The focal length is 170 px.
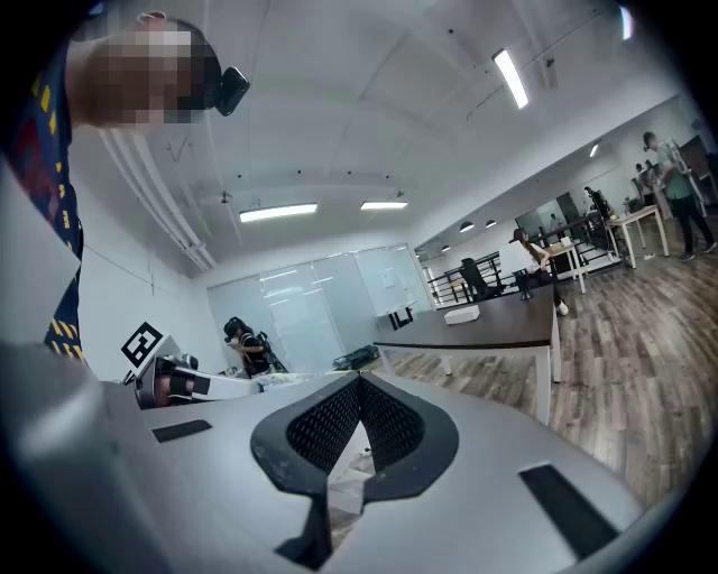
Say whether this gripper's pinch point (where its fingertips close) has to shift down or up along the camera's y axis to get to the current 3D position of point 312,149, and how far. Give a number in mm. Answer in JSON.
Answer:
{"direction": "up", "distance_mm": 2400}

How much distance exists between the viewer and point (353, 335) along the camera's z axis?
3652 millimetres

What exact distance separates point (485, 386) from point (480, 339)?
985mm

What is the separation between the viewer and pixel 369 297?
4057 mm

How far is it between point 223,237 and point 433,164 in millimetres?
5072

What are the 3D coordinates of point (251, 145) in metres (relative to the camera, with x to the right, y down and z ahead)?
(-1.583, -2.104, 1.778)

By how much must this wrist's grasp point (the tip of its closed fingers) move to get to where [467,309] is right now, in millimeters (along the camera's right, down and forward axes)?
(717, 86, 912)

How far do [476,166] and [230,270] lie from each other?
5.70 meters

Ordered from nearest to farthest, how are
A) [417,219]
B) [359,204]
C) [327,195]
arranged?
[327,195]
[359,204]
[417,219]

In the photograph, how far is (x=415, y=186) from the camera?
427.0cm

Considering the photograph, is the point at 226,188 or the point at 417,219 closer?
the point at 226,188

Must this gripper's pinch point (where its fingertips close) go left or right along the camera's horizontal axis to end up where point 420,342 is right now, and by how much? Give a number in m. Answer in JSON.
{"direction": "right", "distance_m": 0.374}

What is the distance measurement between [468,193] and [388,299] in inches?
129.74

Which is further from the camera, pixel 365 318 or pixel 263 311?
pixel 365 318

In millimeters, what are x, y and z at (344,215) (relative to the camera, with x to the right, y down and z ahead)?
(-408, -1935, 4256)

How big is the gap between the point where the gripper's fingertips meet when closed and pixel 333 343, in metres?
3.53

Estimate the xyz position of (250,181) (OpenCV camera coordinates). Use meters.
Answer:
(-1.888, -1.865, 2.335)

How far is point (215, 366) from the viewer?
2.28 metres

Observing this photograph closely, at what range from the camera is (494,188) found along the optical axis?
110.39 inches

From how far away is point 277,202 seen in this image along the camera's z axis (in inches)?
115.39

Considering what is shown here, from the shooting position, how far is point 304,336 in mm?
3202

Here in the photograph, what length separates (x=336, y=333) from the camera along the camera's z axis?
349.1cm

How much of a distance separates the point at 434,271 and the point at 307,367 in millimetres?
5829

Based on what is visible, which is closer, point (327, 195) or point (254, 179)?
point (254, 179)

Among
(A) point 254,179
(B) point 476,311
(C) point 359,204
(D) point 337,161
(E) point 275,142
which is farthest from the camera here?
(C) point 359,204

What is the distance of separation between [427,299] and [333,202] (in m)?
3.82

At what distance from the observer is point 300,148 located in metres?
2.21
